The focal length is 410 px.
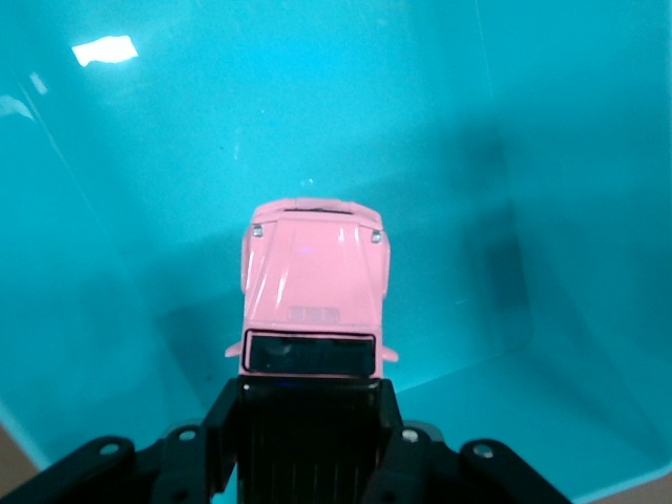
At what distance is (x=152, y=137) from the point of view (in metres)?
0.196

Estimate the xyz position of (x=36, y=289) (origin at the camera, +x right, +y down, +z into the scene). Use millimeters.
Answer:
(-119, 14, 159)

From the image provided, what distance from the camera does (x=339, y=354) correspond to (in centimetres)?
12.6

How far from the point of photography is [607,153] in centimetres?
15.5

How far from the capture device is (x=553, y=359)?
238mm

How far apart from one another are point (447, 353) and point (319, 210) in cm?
16.7

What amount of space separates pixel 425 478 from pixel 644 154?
0.131 meters

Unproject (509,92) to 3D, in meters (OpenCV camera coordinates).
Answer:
(0.084, -0.079, 0.197)

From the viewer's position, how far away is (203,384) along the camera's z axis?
245 mm

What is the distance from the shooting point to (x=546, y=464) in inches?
7.75

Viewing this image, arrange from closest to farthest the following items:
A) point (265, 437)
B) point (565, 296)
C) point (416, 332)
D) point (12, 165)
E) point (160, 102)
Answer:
1. point (265, 437)
2. point (12, 165)
3. point (160, 102)
4. point (565, 296)
5. point (416, 332)

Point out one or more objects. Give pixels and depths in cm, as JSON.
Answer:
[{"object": "pink hood", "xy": [313, 281], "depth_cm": 12.7}]

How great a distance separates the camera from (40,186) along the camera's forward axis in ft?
0.582

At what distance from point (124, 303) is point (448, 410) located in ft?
0.625

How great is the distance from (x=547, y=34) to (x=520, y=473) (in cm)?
16.2

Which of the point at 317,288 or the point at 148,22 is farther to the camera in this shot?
the point at 148,22

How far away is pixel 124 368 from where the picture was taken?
0.645 feet

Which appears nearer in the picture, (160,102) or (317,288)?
(317,288)
